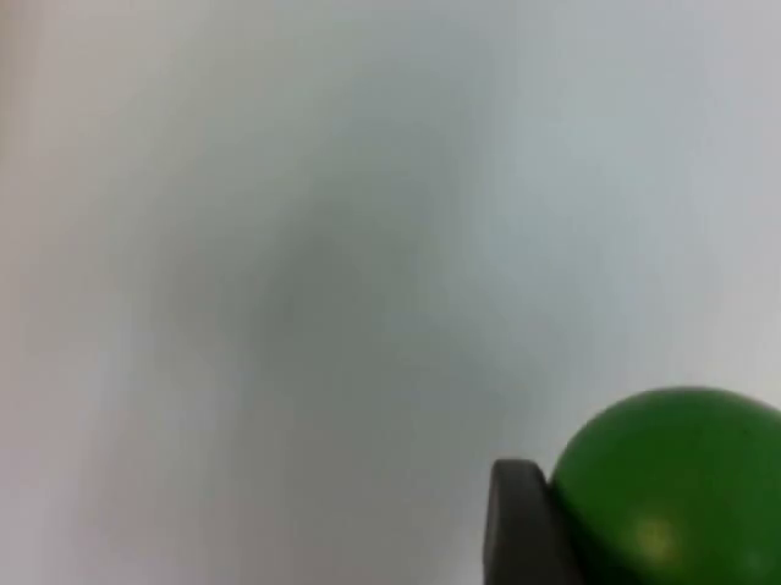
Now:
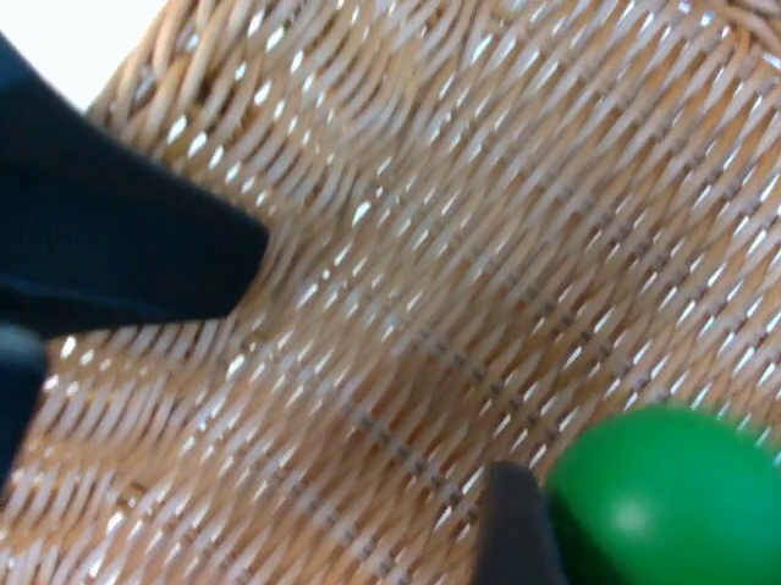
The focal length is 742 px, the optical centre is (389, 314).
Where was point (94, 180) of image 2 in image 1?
out of view
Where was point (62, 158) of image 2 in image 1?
out of view
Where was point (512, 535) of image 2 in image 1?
on the gripper
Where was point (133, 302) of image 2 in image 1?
moved
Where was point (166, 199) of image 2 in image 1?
out of view
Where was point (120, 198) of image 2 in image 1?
out of view
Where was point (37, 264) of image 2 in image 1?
out of view
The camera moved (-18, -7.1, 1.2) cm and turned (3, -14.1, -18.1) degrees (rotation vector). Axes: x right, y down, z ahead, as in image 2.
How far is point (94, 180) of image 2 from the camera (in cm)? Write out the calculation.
Match in image 1: out of view, so can't triangulate
Depth: about 12.5 cm
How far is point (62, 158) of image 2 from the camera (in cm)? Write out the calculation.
Match in image 1: out of view, so can't triangulate
Depth: about 11.2 cm
